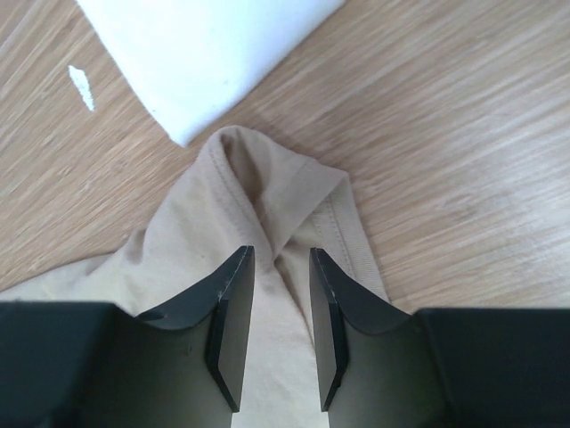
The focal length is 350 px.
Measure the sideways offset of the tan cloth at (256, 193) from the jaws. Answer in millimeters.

left 13 millimeters

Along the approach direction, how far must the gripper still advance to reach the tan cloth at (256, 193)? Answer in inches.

1.6 inches

